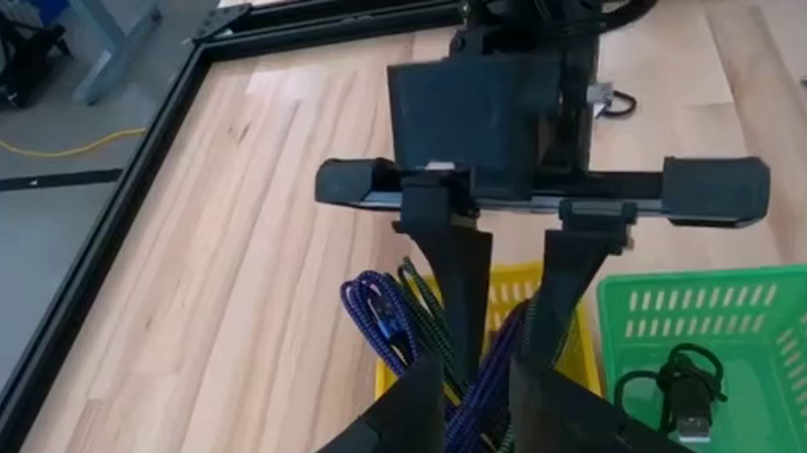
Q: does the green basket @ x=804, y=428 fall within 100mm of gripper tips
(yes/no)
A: no
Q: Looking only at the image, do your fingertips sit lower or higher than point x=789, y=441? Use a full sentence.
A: The fingertips are higher in the image.
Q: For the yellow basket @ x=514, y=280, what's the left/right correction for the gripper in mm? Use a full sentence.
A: The sideways correction needed to align the end effector with the yellow basket @ x=514, y=280 is 36mm to the right.
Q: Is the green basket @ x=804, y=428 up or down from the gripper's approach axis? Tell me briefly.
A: Move down.
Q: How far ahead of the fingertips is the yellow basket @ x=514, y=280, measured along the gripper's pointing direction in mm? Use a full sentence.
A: Looking down the gripper's axis, the fingertips are behind the yellow basket @ x=514, y=280 by 184mm.
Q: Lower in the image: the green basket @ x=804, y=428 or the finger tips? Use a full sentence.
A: The green basket @ x=804, y=428 is lower in the image.
